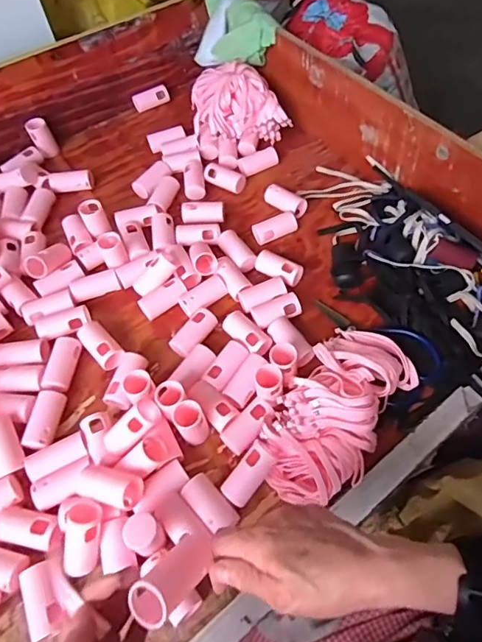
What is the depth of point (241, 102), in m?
0.794
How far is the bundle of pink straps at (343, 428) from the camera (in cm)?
55.1
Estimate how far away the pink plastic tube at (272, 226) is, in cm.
72.4
